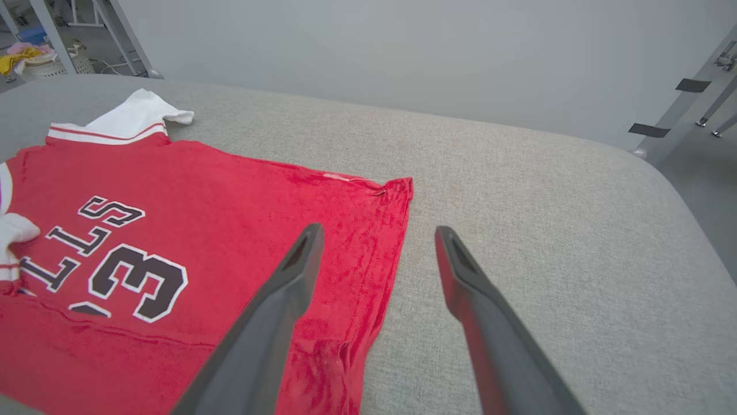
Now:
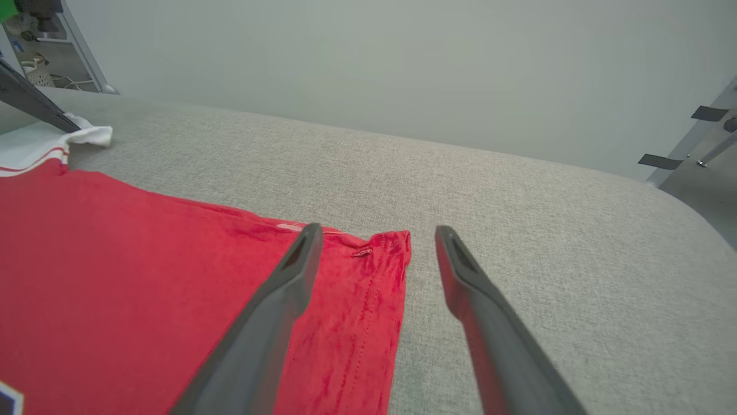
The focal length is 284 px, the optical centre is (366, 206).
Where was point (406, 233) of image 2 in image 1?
[410, 178]
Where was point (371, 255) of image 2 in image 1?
[386, 193]
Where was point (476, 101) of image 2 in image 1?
[479, 78]
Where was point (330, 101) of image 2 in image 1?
[350, 80]
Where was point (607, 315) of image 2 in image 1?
[547, 233]
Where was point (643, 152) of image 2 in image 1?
[632, 121]
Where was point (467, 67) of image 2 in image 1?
[471, 47]
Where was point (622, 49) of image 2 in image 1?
[609, 29]
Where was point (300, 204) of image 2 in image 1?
[336, 163]
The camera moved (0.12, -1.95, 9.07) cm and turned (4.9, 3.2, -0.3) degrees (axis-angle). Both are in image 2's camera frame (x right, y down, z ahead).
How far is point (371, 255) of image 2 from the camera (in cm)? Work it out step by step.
Match in image 1: (386, 193)
Lens distortion: small
Corrected for the turn = (386, 193) rotated by (-4.9, -3.2, 0.3) degrees = (370, 217)
Disparity in y = 217 − 255 = -38 px
Pixels from centre = 217 − 206 = 11 px
Depth = (focal length × move down − pixels from centre × move ahead) ÷ disparity = (284 × (-1.95) − 11 × 9.07) ÷ (-38) = (-553.8 − 99.77) ÷ (-38) = -653.57 ÷ (-38) = 17.2 cm
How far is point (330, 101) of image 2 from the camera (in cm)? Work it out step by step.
Match in image 1: (350, 80)
Lens distortion: small
Corrected for the turn = (350, 80) rotated by (-4.9, -3.2, 0.3) degrees = (335, 107)
Disparity in y = 107 − 101 = 6 px, too small to triangulate
Depth by eye ≈ 54.6 cm
